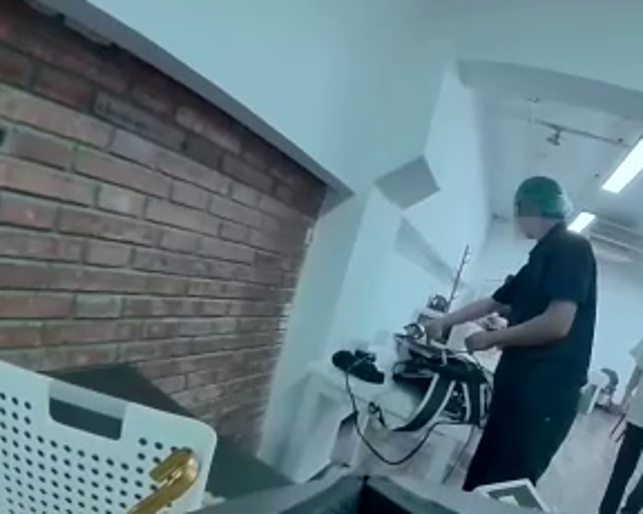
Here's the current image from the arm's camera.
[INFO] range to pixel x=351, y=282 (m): 1.4
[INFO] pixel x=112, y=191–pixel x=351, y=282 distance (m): 0.9
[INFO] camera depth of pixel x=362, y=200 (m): 1.3
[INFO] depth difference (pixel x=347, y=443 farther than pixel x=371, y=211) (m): 0.6
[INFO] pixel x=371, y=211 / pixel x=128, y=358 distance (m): 1.0
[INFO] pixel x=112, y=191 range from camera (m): 0.7
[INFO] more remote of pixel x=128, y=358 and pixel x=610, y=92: pixel x=610, y=92
